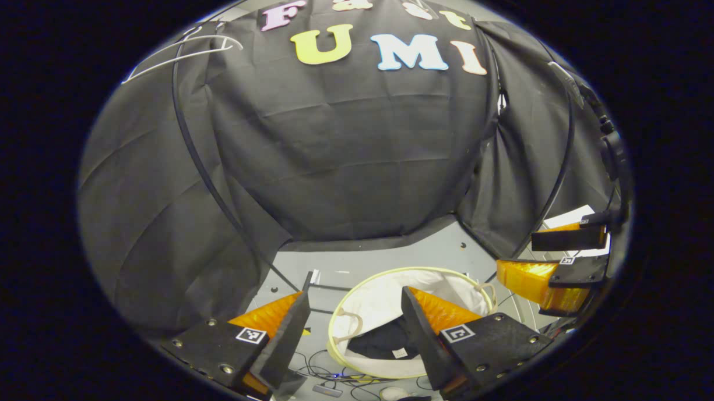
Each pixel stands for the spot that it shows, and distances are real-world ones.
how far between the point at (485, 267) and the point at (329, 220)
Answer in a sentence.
The Euclidean distance from the point at (485, 267) to the point at (329, 220) measures 104.6 cm.

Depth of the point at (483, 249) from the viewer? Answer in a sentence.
The camera is separated from the point at (483, 249) by 97.8 cm.

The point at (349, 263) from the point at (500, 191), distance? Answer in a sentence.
The direct distance between the point at (349, 263) and the point at (500, 191) works out to 98.2 cm.

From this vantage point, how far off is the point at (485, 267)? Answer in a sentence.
The point at (485, 267) has a depth from the camera of 88.2 cm.

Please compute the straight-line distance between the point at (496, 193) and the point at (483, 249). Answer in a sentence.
From the point at (496, 193) to the point at (483, 249) it is 43.8 cm.

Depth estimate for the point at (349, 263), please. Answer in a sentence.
The camera depth at the point at (349, 263) is 101.9 cm.

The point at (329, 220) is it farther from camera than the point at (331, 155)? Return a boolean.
True

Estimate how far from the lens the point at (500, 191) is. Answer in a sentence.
The estimated depth of the point at (500, 191) from the camera is 81.2 cm.

